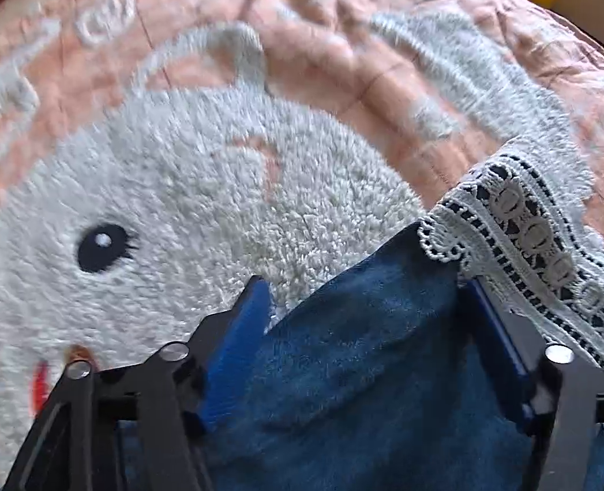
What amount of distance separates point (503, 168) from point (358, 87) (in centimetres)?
9.3

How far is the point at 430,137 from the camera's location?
0.153m

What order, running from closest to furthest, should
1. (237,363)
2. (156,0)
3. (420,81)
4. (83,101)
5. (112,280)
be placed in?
1. (237,363)
2. (112,280)
3. (420,81)
4. (83,101)
5. (156,0)

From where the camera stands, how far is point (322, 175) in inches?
5.91

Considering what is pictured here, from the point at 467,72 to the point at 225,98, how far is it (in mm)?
142

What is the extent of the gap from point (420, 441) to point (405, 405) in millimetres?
14

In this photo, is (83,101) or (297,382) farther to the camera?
(83,101)

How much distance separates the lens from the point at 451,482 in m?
0.092

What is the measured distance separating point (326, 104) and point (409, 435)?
0.154m

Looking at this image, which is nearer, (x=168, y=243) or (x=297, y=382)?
(x=297, y=382)

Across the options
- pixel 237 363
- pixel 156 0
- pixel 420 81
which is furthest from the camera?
pixel 156 0

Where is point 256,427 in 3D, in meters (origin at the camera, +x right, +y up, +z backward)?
(-0.015, -0.054, -0.096)

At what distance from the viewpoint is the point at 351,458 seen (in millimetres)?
95

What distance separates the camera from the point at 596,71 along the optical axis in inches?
7.32

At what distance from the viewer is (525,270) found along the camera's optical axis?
0.112 meters

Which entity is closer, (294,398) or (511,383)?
(511,383)

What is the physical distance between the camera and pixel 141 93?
0.631 ft

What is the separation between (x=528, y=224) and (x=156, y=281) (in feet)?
0.479

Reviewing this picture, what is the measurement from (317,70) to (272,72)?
0.027m

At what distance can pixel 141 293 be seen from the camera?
0.137 meters

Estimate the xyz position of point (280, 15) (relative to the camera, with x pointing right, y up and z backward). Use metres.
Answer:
(-0.022, 0.163, -0.218)

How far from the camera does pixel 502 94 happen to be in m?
0.168

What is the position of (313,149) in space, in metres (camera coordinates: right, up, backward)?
(0.005, 0.044, -0.158)
